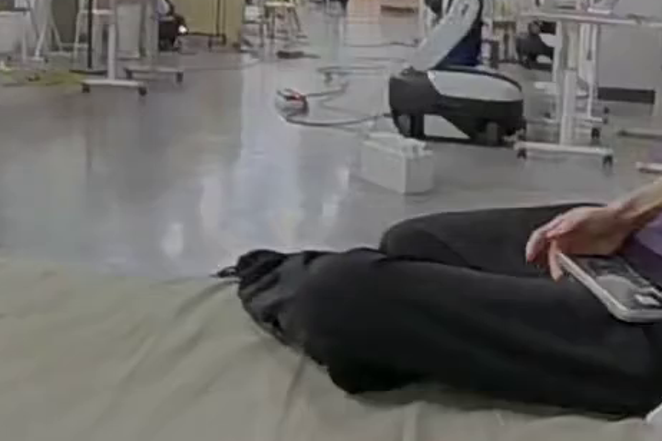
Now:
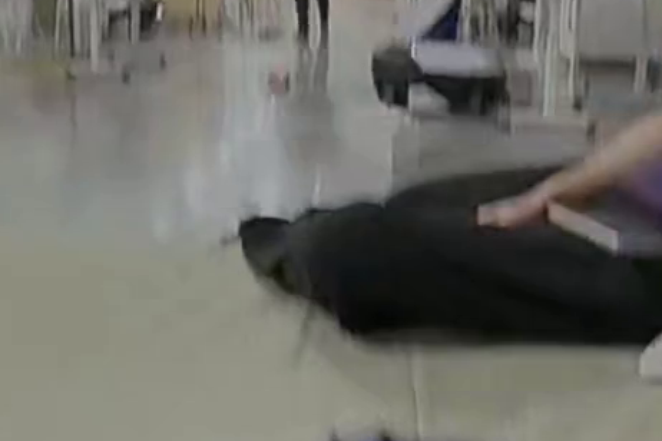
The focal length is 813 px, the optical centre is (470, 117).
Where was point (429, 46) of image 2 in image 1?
[447, 73]
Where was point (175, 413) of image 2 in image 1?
out of view
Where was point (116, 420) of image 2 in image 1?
out of view
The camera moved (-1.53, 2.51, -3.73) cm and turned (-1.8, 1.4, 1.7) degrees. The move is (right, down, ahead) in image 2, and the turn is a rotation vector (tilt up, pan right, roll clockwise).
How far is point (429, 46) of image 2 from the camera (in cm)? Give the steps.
In image 1: (447, 73)
Lens distortion: small
With the camera's turn undone = (447, 73) rotated by (1.8, -1.4, -1.7) degrees = (425, 48)
Parallax in x = 425 - 429 = -4 px, too small to triangulate
Depth by eye ~ 441.2 cm
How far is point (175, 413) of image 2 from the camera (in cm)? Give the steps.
In image 1: out of view, so can't triangulate
Depth by eye ~ 71.1 cm
